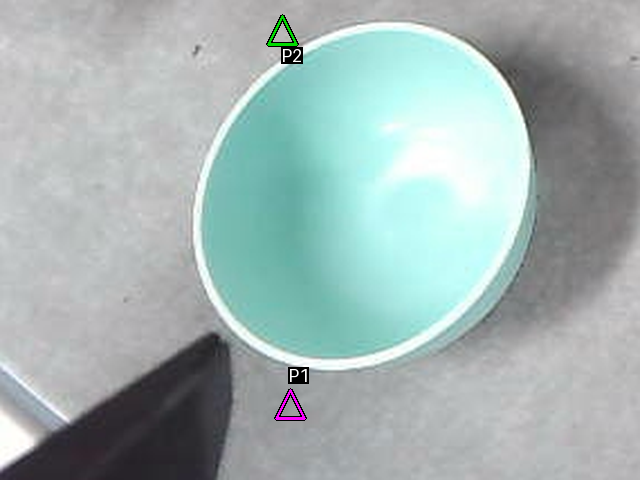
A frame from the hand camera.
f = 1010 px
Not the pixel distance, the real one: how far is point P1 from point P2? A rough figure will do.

Approx. 0.16 metres

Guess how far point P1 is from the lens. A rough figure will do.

Approx. 0.38 metres

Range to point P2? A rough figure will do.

Approx. 0.44 metres

